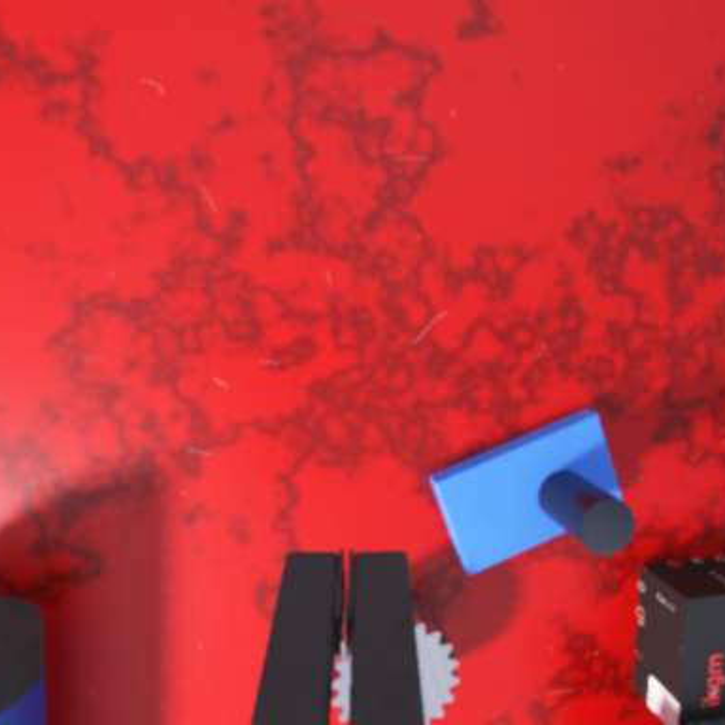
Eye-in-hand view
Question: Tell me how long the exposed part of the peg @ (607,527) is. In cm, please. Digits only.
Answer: 3.1

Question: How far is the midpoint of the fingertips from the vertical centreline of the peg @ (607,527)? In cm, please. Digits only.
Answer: 9.7

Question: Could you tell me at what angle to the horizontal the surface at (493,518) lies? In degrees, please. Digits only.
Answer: 0

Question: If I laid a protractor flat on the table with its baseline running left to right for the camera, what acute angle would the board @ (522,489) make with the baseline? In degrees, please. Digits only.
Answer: 20

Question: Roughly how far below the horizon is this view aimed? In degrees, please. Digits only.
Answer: 78

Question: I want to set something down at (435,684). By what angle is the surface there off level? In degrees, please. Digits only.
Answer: 0

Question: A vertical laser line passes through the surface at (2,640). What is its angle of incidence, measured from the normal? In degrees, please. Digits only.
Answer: 90

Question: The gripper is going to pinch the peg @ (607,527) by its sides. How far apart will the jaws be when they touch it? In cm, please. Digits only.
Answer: 2.0

